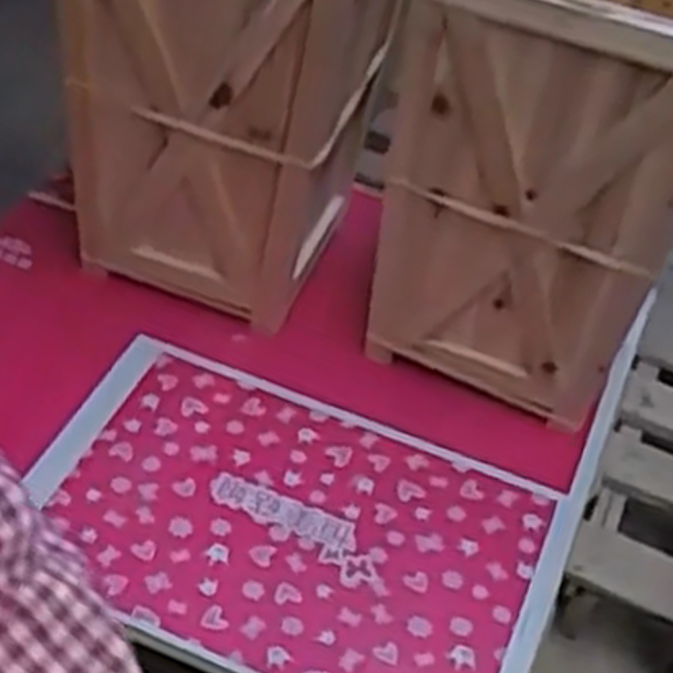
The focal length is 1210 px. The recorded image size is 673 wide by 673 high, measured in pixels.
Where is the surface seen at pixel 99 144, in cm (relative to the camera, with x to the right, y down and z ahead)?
(-20.9, -16.8, 105.6)

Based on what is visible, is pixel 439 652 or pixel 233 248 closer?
pixel 439 652

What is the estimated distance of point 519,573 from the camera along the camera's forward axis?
3.142ft

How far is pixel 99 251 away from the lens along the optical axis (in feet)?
3.687

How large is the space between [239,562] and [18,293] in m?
0.399

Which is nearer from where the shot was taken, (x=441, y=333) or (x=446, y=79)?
(x=446, y=79)

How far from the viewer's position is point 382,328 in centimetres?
110.0

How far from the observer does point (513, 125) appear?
0.929 m

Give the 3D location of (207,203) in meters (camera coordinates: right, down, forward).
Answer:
(-0.112, -0.114, 1.043)

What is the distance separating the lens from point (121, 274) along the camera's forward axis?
113.5 centimetres

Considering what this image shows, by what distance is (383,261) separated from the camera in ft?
3.471

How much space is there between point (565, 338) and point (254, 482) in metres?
0.288

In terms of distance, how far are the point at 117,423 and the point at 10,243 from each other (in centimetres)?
27.0

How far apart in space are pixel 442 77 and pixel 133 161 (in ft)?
0.936

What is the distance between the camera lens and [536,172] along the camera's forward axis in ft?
3.101

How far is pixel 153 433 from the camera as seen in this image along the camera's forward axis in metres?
1.009

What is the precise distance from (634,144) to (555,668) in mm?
730

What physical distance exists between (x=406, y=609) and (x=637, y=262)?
0.320 meters

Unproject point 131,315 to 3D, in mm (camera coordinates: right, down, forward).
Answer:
(-197, -21, 1154)

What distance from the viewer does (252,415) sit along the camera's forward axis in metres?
1.048

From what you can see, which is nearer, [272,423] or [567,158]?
[567,158]
